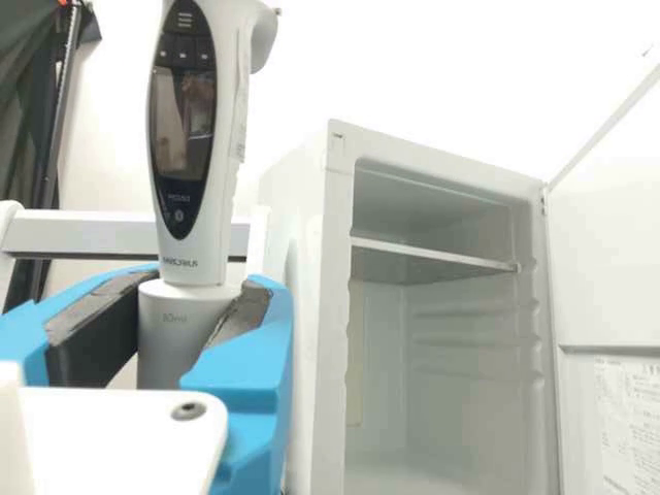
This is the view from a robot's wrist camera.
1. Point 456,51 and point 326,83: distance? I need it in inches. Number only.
12.1
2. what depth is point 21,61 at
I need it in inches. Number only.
41.9
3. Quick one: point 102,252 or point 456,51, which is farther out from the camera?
point 456,51
